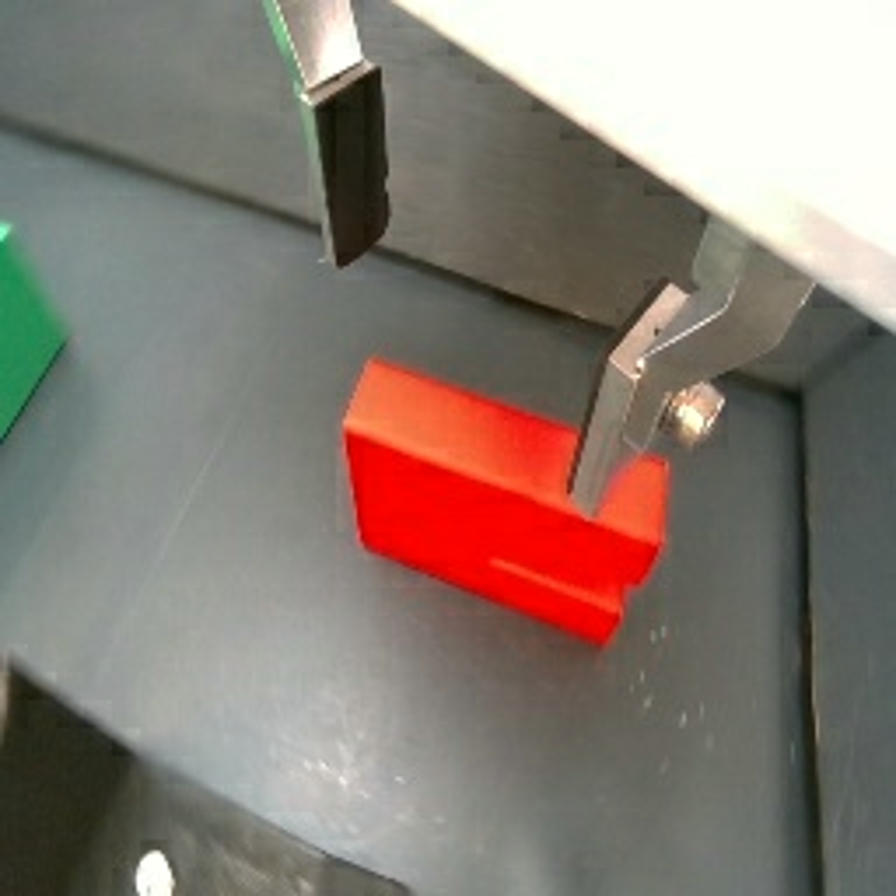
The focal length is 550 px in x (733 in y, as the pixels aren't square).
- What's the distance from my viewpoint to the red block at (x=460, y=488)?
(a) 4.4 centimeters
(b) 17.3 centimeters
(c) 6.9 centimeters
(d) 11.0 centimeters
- (b)
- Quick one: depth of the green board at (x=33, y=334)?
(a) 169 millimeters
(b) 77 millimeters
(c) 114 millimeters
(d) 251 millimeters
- (d)
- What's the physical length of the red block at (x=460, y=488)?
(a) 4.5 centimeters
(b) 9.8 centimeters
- (b)
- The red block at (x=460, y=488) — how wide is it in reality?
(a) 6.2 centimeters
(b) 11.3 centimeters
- (a)
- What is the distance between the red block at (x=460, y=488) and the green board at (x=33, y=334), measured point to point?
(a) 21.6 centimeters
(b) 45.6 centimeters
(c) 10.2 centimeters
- (a)
